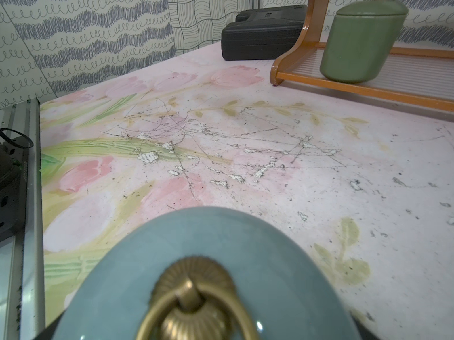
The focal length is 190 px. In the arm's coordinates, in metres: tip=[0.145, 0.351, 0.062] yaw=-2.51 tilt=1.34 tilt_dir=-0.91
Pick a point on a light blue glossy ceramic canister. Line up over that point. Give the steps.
Light blue glossy ceramic canister: at (288, 299)
Going straight down, the gripper lands at: (210, 310)
Offset right in the image ≈ 0.027 m
Offset up in the image ≈ -0.024 m (measured parallel to the ground, though from here the point appears above the landing spot)
Image right, in the arm's axes = (cos(yaw), sin(yaw)) = (cos(-2.51), sin(-2.51)) = (-0.807, -0.590)
Image up, in the arm's axes = (-sin(yaw), cos(yaw)) = (0.590, -0.807)
Move = offset right × image right + offset up × image up = 0.027 × (-0.807, -0.590) + (-0.024) × (0.590, -0.807) = (-0.036, 0.003) m
Goal = tip + move = (0.145, 0.351) + (-0.036, 0.003) = (0.109, 0.354) m
Length of the move = √((-0.036)² + 0.003²) = 0.036 m
Lined up to begin with (within 0.02 m)? 0.036 ≥ 0.02, so no
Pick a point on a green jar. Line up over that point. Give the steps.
Green jar: at (367, 25)
Going straight down, the gripper lands at: (210, 310)
Offset right in the image ≈ 0.204 m
Offset up in the image ≈ 0.235 m
Image right, in the arm's axes = (cos(yaw), sin(yaw)) = (cos(-2.51), sin(-2.51)) = (-0.807, -0.590)
Image up, in the arm's axes = (-sin(yaw), cos(yaw)) = (0.590, -0.807)
Move = offset right × image right + offset up × image up = 0.204 × (-0.807, -0.590) + 0.235 × (0.590, -0.807) = (-0.026, -0.310) m
Goal = tip + move = (0.145, 0.351) + (-0.026, -0.310) = (0.119, 0.041) m
Length of the move = √((-0.026)² + (-0.310)²) = 0.311 m
Lined up to begin with (within 0.02 m)? 0.311 ≥ 0.02, so no
